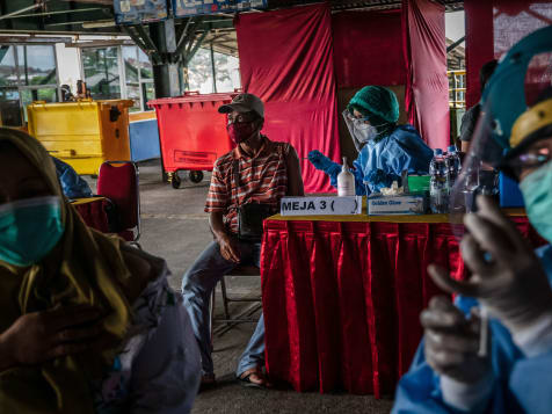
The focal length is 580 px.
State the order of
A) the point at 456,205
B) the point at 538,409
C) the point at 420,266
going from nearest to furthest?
the point at 538,409
the point at 456,205
the point at 420,266

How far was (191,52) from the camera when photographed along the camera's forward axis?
13.3 metres

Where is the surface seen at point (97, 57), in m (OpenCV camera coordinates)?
(-4.98, -4.19, 16.05)

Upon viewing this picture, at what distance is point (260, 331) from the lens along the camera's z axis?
3015 mm

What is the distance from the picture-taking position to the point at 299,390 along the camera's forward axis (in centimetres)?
287

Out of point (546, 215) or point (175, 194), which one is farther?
point (175, 194)

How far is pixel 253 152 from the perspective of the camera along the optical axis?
336 centimetres

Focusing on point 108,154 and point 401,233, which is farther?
point 108,154

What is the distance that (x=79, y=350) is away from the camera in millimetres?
1205

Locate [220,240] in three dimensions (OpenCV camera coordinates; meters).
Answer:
(-0.31, 0.19, 3.21)

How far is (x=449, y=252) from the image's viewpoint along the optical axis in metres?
2.51

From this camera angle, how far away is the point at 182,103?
352 inches

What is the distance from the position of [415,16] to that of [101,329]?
7.37 meters

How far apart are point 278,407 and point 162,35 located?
787 centimetres

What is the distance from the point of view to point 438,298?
888 mm

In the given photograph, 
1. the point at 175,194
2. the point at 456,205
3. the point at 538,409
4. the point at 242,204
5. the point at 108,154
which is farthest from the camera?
the point at 108,154

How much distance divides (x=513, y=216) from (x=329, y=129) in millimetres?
5780

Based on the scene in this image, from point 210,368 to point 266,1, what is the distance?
19.0 feet

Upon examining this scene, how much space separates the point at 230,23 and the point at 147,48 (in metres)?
4.23

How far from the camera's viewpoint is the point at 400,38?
9257 millimetres

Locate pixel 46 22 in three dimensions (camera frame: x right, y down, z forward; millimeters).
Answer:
(-5036, -4053, 12590)

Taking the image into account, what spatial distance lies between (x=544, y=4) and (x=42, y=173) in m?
7.01

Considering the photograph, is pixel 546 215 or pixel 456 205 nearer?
pixel 546 215
